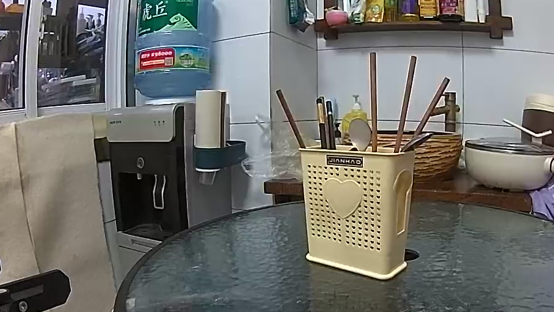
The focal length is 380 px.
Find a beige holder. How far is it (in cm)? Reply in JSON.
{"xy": [357, 195], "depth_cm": 45.1}
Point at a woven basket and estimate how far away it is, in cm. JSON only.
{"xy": [438, 153], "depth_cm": 104.5}
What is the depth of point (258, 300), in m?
0.412
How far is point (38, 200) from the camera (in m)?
0.854
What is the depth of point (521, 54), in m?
1.212
